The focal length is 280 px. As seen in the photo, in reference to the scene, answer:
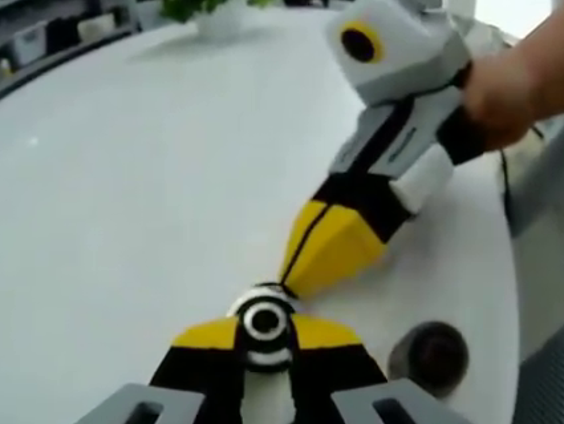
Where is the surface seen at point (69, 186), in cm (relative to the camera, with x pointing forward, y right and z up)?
(21.8, -20.6, 2.0)

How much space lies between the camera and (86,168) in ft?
0.784

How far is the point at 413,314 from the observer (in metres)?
0.146

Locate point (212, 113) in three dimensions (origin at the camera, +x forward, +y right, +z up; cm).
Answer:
(31.4, -8.1, 11.7)

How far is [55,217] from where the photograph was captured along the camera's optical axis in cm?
18.9

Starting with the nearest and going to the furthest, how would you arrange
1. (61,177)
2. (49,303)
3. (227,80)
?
(49,303) → (61,177) → (227,80)

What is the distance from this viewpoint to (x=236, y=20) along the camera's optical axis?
0.618 meters

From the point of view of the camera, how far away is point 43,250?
0.163 meters

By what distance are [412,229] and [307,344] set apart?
0.137m

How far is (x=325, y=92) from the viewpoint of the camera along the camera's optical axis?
36.2 cm

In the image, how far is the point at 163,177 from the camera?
22.9 cm

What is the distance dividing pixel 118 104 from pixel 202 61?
0.210 m

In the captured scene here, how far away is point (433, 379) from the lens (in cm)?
10.2

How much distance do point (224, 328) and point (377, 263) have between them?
111mm

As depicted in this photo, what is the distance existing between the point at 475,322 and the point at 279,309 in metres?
0.126

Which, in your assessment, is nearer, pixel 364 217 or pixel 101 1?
pixel 364 217

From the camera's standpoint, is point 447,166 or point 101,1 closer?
point 447,166

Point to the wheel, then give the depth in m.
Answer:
(264, 318), 0.127 m
